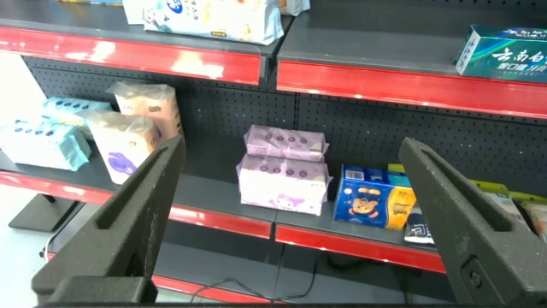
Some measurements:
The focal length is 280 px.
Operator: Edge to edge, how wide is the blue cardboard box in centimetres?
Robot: 16.3 cm
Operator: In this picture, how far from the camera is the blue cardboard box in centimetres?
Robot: 60.4 cm
